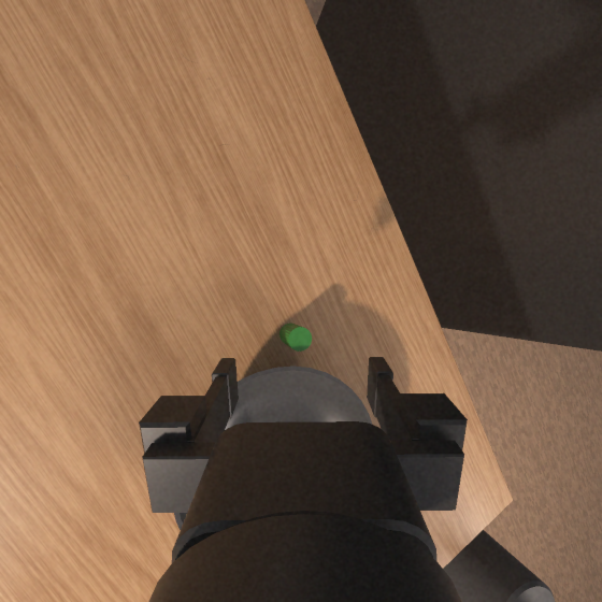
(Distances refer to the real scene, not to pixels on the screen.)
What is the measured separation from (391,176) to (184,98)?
1.910ft

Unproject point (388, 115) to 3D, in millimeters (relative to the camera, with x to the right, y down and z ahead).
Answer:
(187, -396, 606)

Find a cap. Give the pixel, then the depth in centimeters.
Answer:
(296, 337), 20.7 centimeters

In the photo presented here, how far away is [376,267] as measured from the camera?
0.26 metres

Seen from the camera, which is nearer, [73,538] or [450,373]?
[73,538]

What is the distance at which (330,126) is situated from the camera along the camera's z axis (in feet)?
0.80

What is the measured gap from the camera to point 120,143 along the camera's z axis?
197 mm

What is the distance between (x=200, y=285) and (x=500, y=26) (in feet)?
1.72

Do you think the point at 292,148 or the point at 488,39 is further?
the point at 488,39

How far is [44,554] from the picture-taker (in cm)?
19.0

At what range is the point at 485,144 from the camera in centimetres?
46.8

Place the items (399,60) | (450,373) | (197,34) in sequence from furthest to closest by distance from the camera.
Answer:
(399,60) → (450,373) → (197,34)

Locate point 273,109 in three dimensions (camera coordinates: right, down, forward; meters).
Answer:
(-0.022, -0.154, 0.228)

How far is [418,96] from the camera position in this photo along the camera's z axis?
20.77 inches

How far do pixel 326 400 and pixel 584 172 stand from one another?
461 mm

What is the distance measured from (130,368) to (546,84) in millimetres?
575

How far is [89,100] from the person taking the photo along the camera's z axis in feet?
0.63

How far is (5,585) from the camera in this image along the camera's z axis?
0.603 ft
